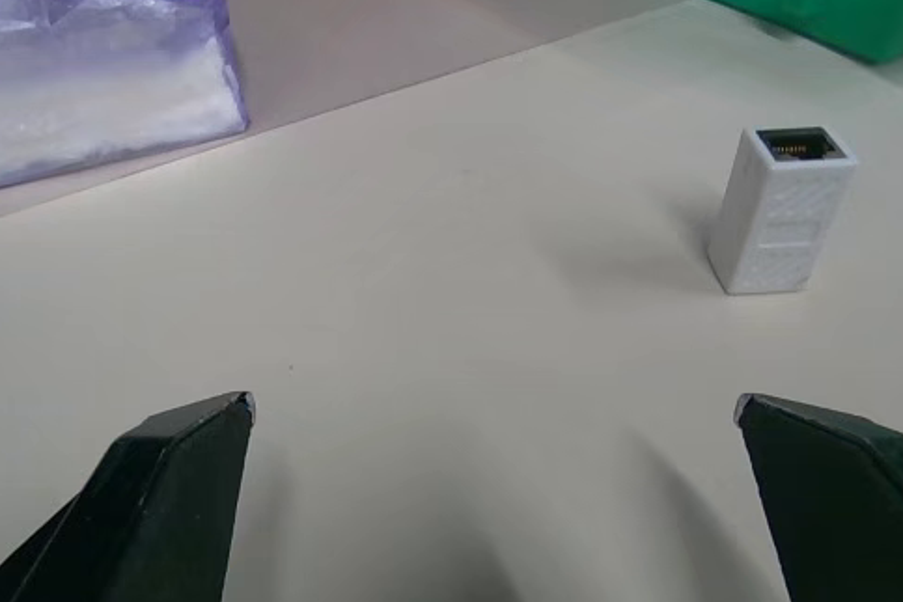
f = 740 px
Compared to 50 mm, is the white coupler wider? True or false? false
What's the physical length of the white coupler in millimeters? 37 mm
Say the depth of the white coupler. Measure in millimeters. 160 mm
